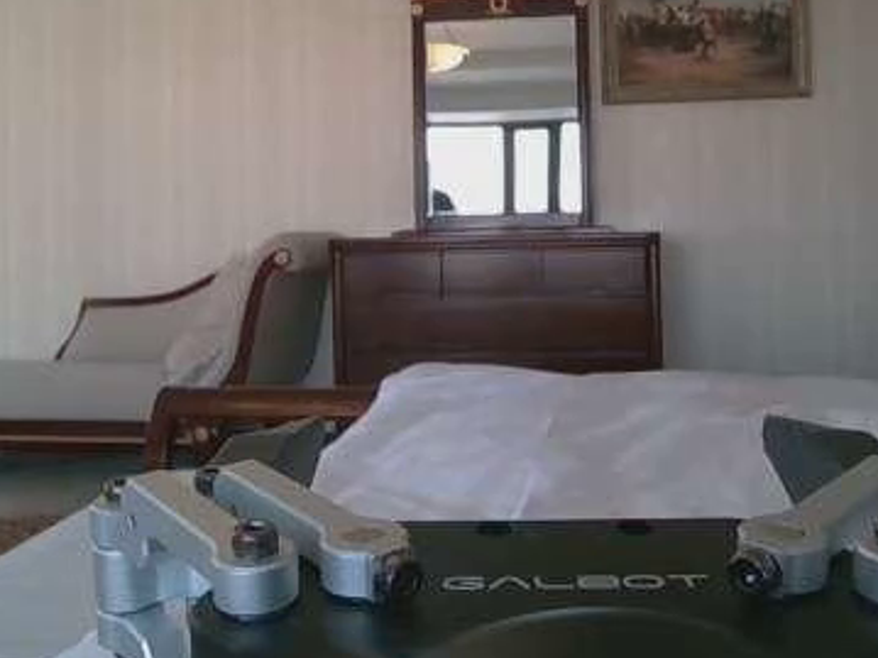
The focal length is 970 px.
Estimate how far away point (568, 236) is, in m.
3.310
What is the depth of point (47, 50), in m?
4.015
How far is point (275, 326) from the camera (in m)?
3.318
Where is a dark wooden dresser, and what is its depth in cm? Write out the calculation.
Pixel: (507, 299)
Edges: (335, 311), (660, 295)
Size in the image = sqrt((660 - 335)**2 + (311 - 295)**2) = 325 px
Actual size ~ 113.0 cm
Depth = focal length * actual size / size in the image = 970 * 113.0 / 325 = 337.3 cm
